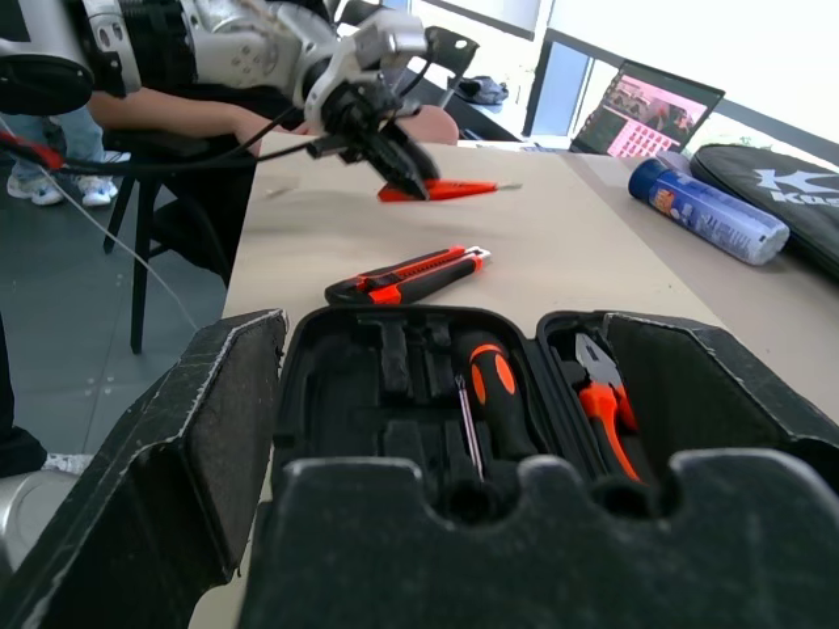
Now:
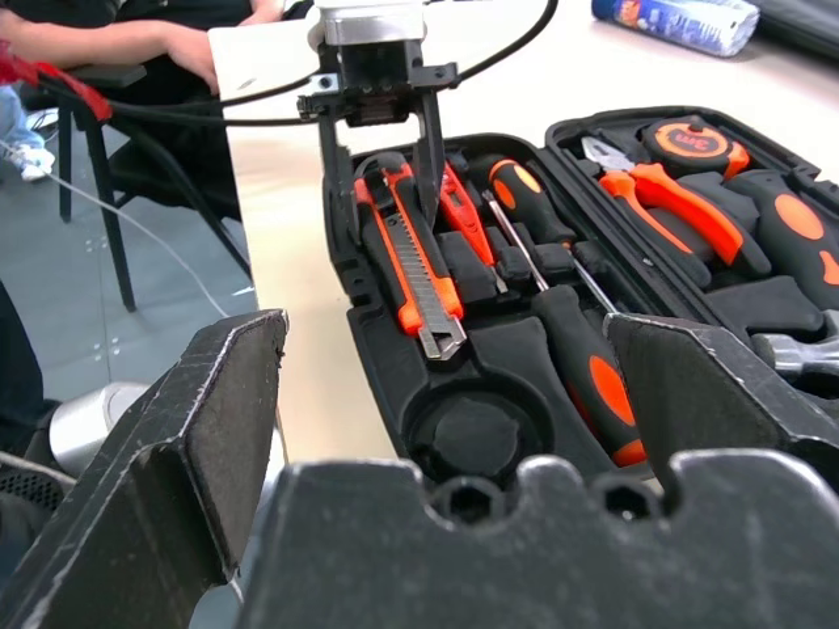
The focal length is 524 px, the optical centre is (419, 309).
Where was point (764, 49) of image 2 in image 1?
[793, 265]
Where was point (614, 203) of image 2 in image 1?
[586, 425]
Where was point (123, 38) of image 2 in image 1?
[198, 113]
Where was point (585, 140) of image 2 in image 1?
[579, 337]
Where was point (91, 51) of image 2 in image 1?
[164, 119]
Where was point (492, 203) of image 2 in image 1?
[461, 392]
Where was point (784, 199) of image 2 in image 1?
hidden
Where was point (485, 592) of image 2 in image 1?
on the gripper
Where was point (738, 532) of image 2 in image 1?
on the gripper
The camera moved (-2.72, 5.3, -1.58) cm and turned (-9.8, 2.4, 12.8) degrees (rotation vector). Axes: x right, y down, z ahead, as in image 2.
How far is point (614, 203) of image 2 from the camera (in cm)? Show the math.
Same point in image 1: (586, 425)
Lens distortion: small
Without the rotation = (586, 425) rotated by (9.8, -2.4, -12.8) degrees = (571, 297)
Disparity in y = 297 - 203 = 94 px
Pixels from centre = 297 - 309 = -12 px
Depth = (focal length · move down - pixels from centre · move ahead) / disparity = (524 · 5.3 - (-12) · (-1.58)) / 94 = (2777.2 - 18.96) / 94 = 2758.24 / 94 = 29.3 cm
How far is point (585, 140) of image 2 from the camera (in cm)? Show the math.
Same point in image 1: (579, 337)
Lens distortion: small
Without the rotation = (579, 337) rotated by (9.8, -2.4, -12.8) degrees = (549, 214)
Disparity in y = 214 - 140 = 74 px
Pixels from centre = 214 - 309 = -95 px
Depth = (focal length · move down - pixels from centre · move ahead) / disparity = (524 · 5.3 - (-95) · (-1.58)) / 74 = (2777.2 - 150.1) / 74 = 2627.1 / 74 = 35.5 cm
